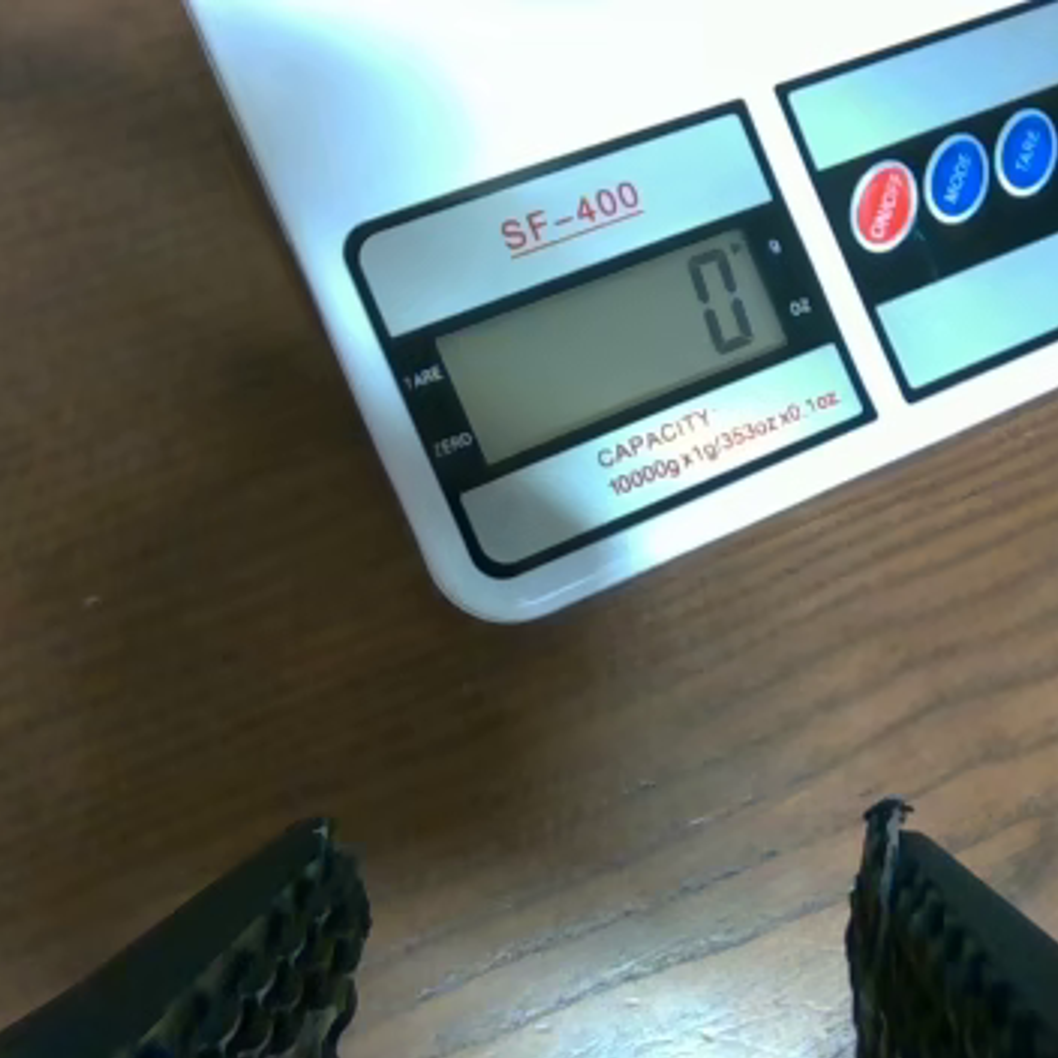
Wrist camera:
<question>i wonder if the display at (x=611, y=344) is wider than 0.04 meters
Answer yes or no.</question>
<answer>no</answer>
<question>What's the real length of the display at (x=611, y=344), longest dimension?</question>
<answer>That's around 0.051 meters.</answer>
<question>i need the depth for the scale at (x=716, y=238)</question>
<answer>The camera is 0.153 meters from the scale at (x=716, y=238).</answer>
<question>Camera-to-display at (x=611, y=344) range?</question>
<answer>That's 0.148 meters.</answer>
